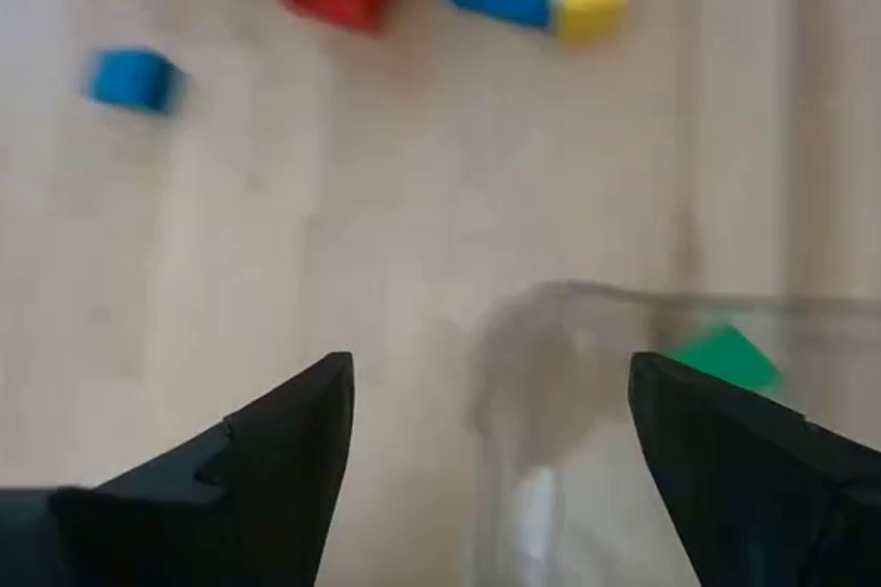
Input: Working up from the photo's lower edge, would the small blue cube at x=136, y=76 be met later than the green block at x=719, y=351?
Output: yes
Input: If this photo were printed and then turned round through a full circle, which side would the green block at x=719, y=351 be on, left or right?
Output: right
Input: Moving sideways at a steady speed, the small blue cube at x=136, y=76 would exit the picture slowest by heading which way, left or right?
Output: right
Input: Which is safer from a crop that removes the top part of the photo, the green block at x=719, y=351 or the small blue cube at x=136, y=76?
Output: the green block
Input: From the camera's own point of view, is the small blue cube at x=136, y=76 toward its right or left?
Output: left
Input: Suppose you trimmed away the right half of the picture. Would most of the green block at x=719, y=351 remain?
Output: no
